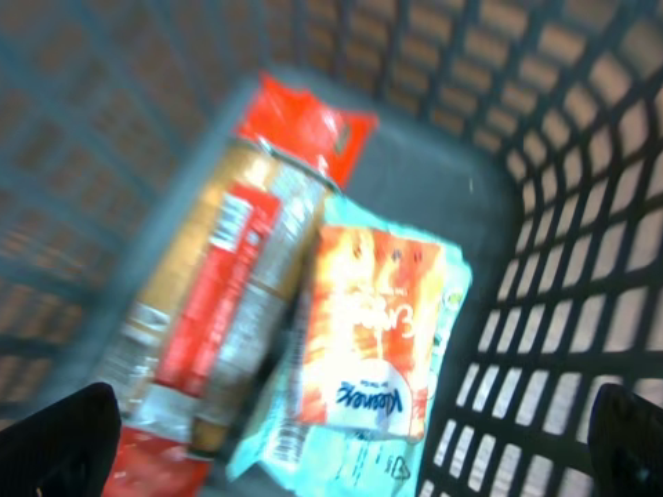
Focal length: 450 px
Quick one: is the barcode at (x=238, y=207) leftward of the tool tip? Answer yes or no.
Yes
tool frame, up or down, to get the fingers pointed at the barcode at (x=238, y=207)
You'd move down.
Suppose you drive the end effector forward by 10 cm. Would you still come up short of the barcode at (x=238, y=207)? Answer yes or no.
Yes
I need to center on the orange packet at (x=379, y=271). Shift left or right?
Pretty sure it's right.
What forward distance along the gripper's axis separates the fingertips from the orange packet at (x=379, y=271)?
8.3 cm more.
